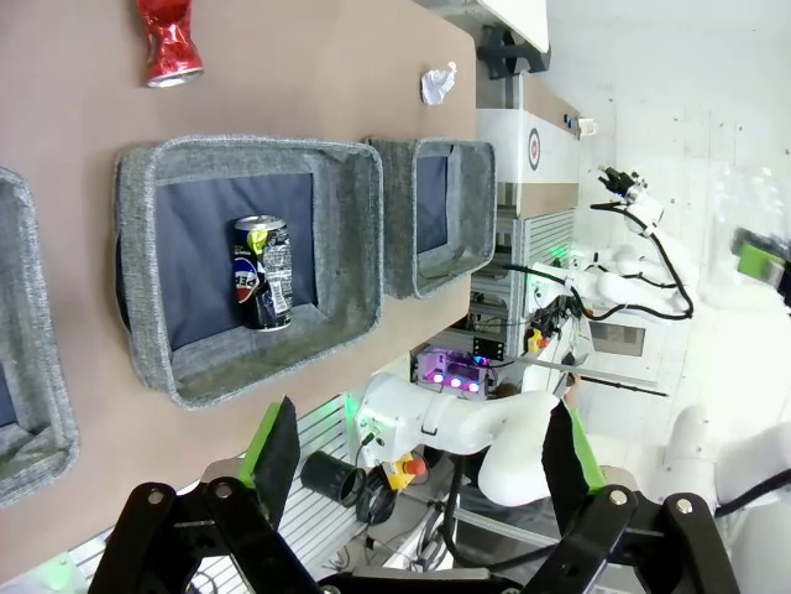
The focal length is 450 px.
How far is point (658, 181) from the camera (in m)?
2.65
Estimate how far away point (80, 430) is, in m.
0.32
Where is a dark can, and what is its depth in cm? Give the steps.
Pixel: (262, 274)
Endpoints: (259, 215), (264, 330)
Apparent span = sqrt((264 - 259)^2 + (330 - 215)^2) = 115 px
True span: about 11.5 cm
Depth = focal length * true span / apparent span = 450 * 11.5 / 115 = 45.0 cm
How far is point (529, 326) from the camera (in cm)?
190.4
